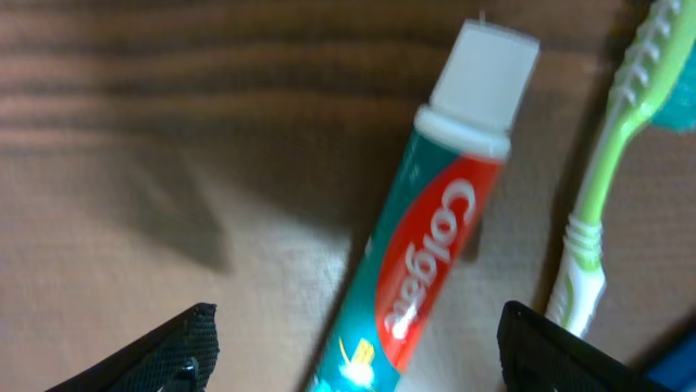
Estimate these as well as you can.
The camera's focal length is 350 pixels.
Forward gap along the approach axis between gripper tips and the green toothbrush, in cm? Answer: 0.9
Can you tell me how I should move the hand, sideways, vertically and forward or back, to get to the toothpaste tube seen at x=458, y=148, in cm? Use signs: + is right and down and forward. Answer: +2.4, -4.8, +0.3
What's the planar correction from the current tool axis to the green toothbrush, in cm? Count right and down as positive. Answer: +6.8, -6.0
